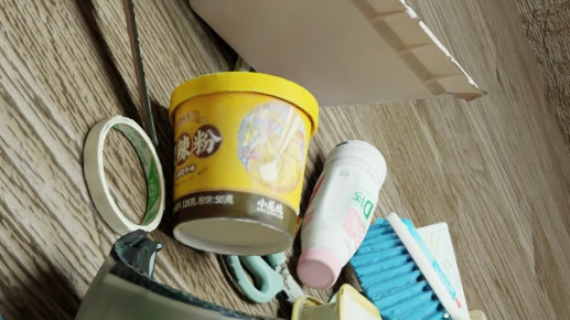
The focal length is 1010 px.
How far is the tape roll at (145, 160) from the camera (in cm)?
72.3
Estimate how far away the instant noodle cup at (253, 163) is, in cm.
78.7
